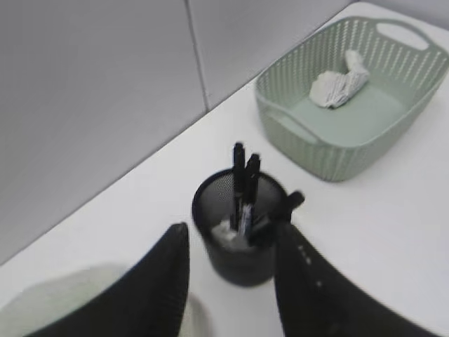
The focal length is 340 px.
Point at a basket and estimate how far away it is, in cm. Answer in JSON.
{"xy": [379, 105], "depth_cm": 46.0}
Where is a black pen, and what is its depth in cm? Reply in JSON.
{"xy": [253, 168], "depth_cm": 27.7}
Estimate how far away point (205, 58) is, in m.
0.424
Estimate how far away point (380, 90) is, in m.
0.474
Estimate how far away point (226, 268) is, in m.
0.306
